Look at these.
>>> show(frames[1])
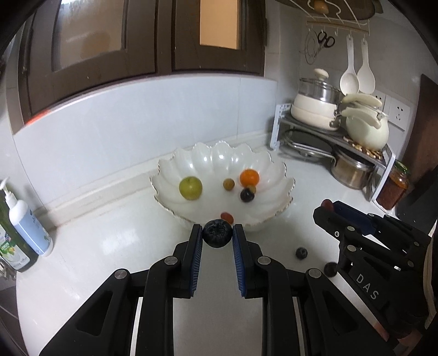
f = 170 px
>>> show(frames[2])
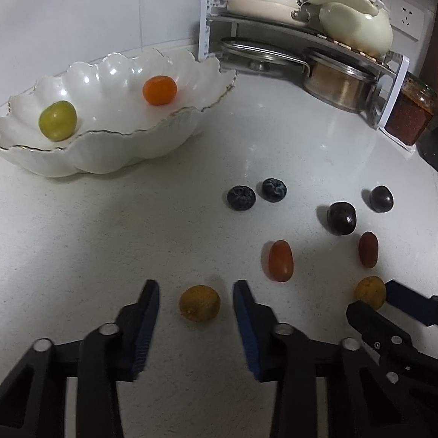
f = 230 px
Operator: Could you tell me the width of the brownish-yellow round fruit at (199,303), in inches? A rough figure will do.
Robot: The brownish-yellow round fruit at (199,303): about 1 in.
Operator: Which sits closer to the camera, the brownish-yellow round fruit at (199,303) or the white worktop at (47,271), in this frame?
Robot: The brownish-yellow round fruit is nearer.
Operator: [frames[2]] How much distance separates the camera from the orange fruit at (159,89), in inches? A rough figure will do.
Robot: The depth is 10 in.
